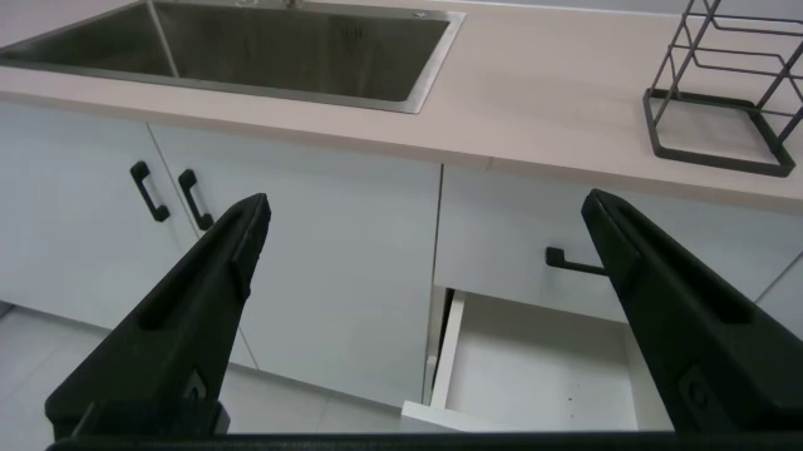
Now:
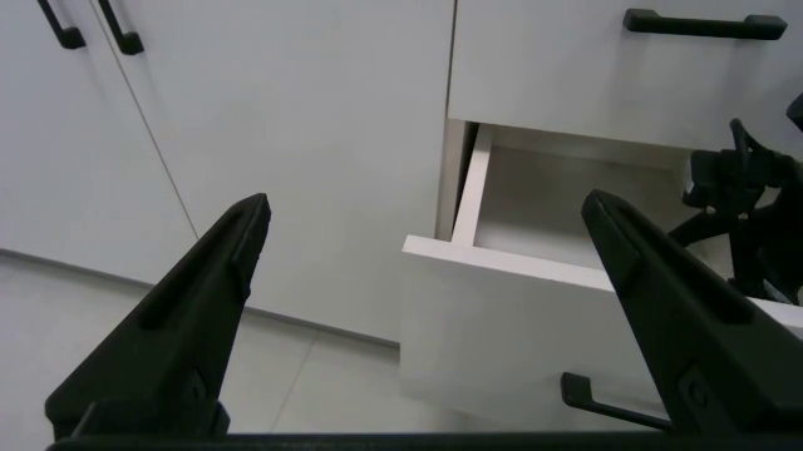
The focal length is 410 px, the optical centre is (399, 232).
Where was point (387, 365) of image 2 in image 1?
[388, 418]
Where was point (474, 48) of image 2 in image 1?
[450, 254]
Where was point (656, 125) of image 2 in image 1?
[573, 304]
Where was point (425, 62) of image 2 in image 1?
[417, 256]
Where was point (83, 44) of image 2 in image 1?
[168, 215]
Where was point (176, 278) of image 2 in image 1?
on the gripper
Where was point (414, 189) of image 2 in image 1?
[410, 319]
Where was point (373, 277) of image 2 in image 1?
[379, 364]
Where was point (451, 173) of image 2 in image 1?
[436, 312]
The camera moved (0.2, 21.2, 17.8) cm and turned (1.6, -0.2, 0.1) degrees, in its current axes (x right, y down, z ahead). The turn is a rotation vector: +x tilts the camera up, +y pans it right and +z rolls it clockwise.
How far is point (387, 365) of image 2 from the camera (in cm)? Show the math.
Match in image 1: (388, 418)
Lens distortion: small
Corrected for the turn = (388, 418) rotated by (-1.6, 0.2, -0.1) degrees = (390, 432)
Shift in y = 432 - 365 = 67 px
Pixels from centre = 432 - 232 = 200 px
Depth = (focal length * move down - pixels from centre * move ahead) / shift = (410 * 21.2 - 200 * 17.8) / 67 = (8692 - 3560) / 67 = 5132 / 67 = 76.6 cm
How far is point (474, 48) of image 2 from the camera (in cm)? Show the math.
Match in image 1: (450, 254)
Lens distortion: small
Corrected for the turn = (450, 254) rotated by (-1.6, 0.2, -0.1) degrees = (452, 265)
Shift in y = 265 - 48 = 217 px
Pixels from centre = 265 - 232 = 33 px
Depth = (focal length * move down - pixels from centre * move ahead) / shift = (410 * 21.2 - 33 * 17.8) / 217 = (8692 - 587.4) / 217 = 8104.6 / 217 = 37.3 cm
